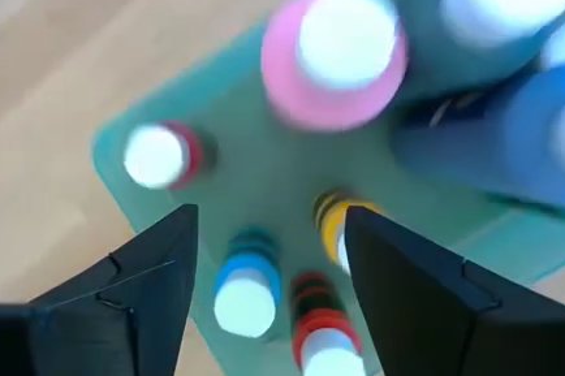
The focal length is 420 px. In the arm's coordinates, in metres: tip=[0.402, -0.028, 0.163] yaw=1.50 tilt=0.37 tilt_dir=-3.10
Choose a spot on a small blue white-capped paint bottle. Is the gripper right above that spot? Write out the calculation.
Small blue white-capped paint bottle: at (249, 282)
Spot straight below the gripper: (259, 182)
Gap right in the picture ≈ -0.006 m
Gap up in the picture ≈ -0.038 m
Picture right, in the arm's axes = (cos(yaw), sin(yaw)) = (cos(1.50), sin(1.50)) = (0.071, 0.997)
Picture up, in the arm's axes = (-sin(yaw), cos(yaw)) = (-0.997, 0.071)
Move = gap right × picture right + gap up × picture up = -0.006 × (0.071, 0.997) + (-0.038) × (-0.997, 0.071) = (0.037, -0.009) m
Goal = tip + move = (0.402, -0.028) + (0.037, -0.009) = (0.439, -0.037) m
Distance to move = √(0.037² + (-0.009)²) = 0.038 m
Lined up (within 0.02 m)? 0.038 ≥ 0.02, so no
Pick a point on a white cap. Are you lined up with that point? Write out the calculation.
White cap: at (348, 34)
Spot straight below the gripper: (259, 182)
Gap right in the picture ≈ 0.022 m
Gap up in the picture ≈ 0.052 m
Picture right, in the arm's axes = (cos(yaw), sin(yaw)) = (cos(1.50), sin(1.50)) = (0.071, 0.997)
Picture up, in the arm's axes = (-sin(yaw), cos(yaw)) = (-0.997, 0.071)
Move = gap right × picture right + gap up × picture up = 0.022 × (0.071, 0.997) + 0.052 × (-0.997, 0.071) = (-0.050, 0.026) m
Goal = tip + move = (0.402, -0.028) + (-0.050, 0.026) = (0.352, -0.002) m
Distance to move = √((-0.050)² + 0.026²) = 0.056 m
Lined up (within 0.02 m)? 0.056 ≥ 0.02, so no
